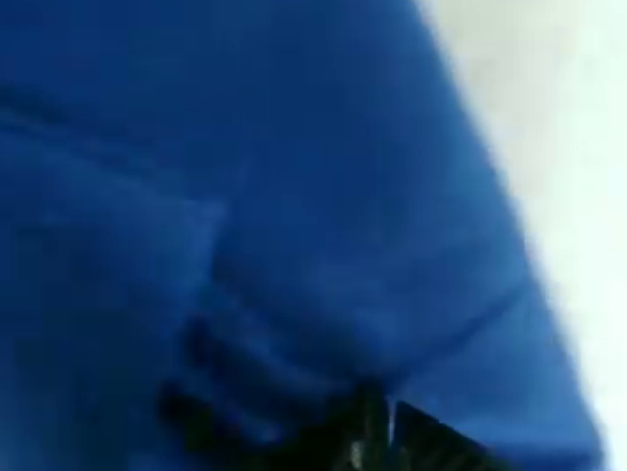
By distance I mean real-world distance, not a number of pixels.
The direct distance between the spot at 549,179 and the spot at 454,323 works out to 2.8 centimeters.
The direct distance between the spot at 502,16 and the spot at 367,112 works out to 2.5 centimeters.
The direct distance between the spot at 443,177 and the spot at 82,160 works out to 5.5 centimeters.
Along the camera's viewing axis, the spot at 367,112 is 12.3 centimeters out.
